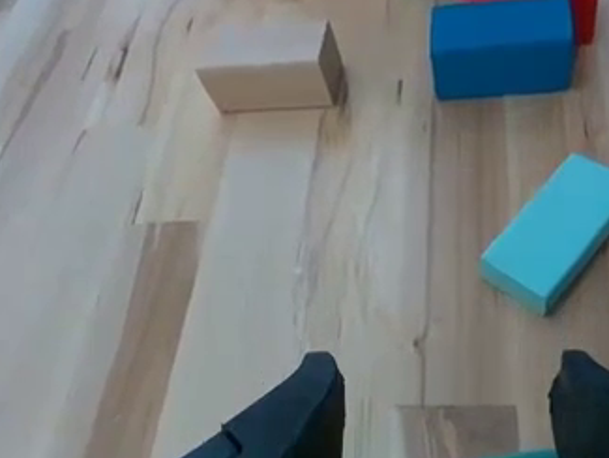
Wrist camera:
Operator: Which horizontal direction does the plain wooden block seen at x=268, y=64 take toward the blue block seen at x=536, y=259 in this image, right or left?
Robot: right
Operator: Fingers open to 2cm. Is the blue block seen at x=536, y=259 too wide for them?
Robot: Yes.
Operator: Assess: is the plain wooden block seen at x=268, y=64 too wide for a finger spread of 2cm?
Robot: Yes.
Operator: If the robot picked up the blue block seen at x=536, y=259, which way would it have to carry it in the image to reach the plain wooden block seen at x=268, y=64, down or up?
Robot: up
